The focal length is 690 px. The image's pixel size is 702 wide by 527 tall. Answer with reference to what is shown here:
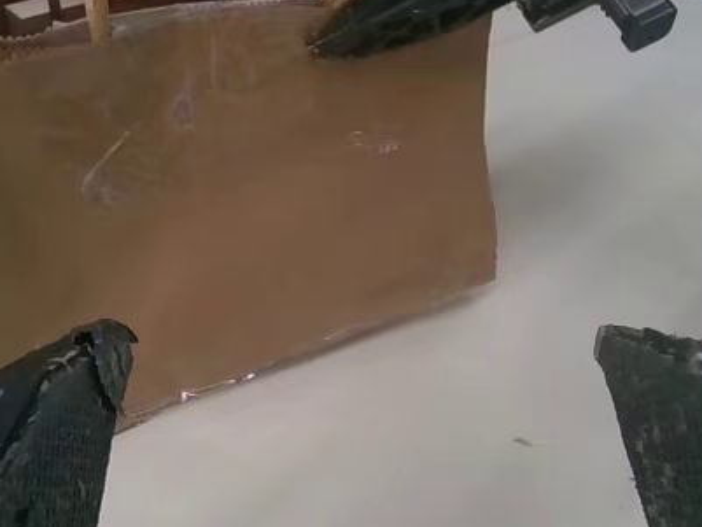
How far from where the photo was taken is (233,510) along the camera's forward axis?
0.23m

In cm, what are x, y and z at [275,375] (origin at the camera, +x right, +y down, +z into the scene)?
(-3.0, 4.5, 27.7)

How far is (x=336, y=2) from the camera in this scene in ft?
0.73

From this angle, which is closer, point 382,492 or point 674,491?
point 674,491

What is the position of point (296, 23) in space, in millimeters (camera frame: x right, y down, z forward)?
(-17, -75, 219)

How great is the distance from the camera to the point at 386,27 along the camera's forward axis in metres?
0.23

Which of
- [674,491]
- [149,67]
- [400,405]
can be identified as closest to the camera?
[674,491]

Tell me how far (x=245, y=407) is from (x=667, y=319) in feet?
0.64

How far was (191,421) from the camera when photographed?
10.15 inches

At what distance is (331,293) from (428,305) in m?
0.05

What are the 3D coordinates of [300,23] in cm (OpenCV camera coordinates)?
(-1.6, -7.6, 22.0)

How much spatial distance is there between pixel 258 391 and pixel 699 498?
0.21 meters

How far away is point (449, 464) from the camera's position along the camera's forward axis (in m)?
0.25

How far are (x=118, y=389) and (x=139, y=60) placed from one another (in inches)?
5.20

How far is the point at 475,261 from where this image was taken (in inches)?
11.83

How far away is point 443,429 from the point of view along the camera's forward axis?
0.866 ft

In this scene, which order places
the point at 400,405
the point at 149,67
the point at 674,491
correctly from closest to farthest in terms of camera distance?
1. the point at 674,491
2. the point at 149,67
3. the point at 400,405

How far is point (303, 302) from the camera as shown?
268mm

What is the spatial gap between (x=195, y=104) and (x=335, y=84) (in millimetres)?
49

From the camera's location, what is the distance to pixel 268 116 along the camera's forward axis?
22.7cm

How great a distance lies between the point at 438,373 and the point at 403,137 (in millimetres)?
97

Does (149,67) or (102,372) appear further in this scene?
(149,67)

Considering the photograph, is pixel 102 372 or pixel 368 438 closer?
pixel 102 372
